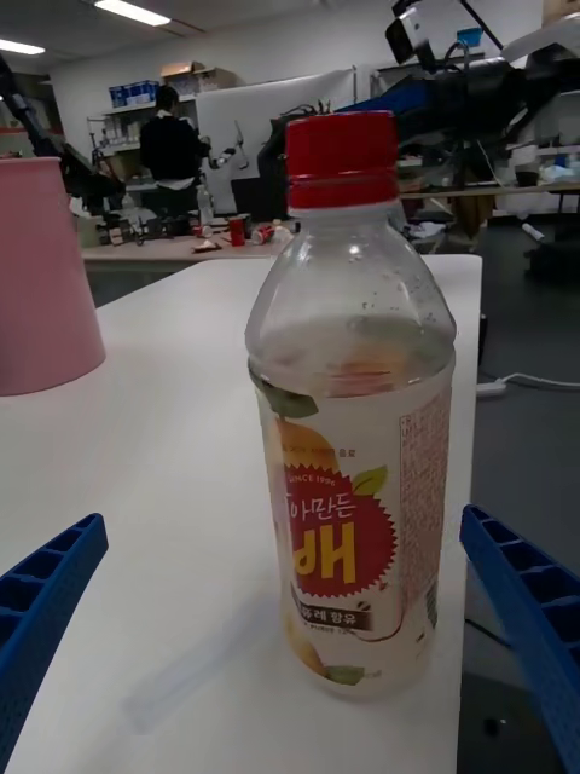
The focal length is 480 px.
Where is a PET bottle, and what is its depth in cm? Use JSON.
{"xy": [353, 411], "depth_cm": 13.7}
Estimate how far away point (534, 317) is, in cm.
295.3
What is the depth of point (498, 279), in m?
3.81
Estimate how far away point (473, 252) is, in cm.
473.2
